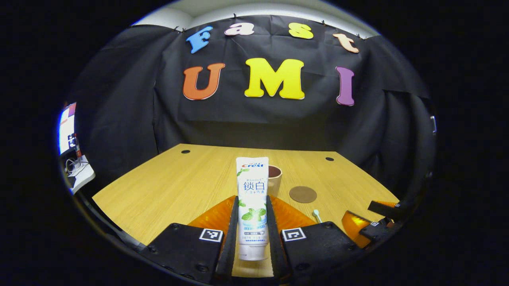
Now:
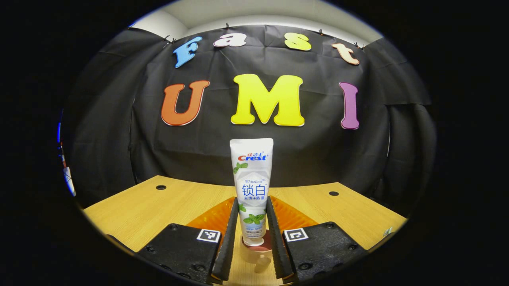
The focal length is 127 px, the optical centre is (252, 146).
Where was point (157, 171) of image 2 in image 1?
[179, 139]
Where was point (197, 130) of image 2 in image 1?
[216, 102]
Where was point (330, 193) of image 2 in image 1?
[327, 158]
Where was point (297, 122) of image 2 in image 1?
[298, 96]
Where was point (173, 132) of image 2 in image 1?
[195, 105]
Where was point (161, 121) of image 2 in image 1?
[183, 97]
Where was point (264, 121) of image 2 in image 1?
[271, 95]
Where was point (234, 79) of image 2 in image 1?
[246, 62]
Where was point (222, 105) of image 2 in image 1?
[236, 82]
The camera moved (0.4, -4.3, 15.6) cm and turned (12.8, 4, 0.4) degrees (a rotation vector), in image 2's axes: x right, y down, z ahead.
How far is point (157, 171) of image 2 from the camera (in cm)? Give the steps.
Same point in image 1: (179, 139)
Lens distortion: too large to triangulate
Estimated depth ~ 59.1 cm
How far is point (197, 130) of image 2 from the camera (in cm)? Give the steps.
Same point in image 1: (216, 102)
Lens distortion: too large to triangulate
Estimated depth ~ 57.7 cm
